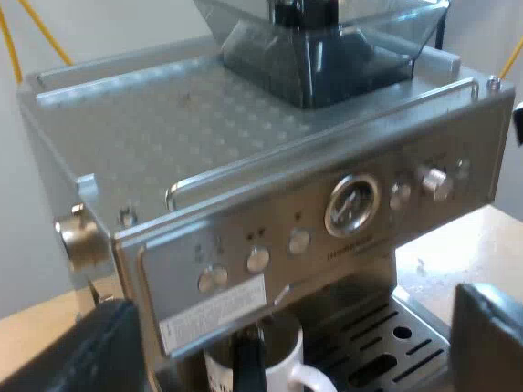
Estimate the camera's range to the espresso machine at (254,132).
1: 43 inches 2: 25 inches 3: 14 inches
3

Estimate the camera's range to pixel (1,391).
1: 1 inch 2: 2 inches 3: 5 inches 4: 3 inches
4

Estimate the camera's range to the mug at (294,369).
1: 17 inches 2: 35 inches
1

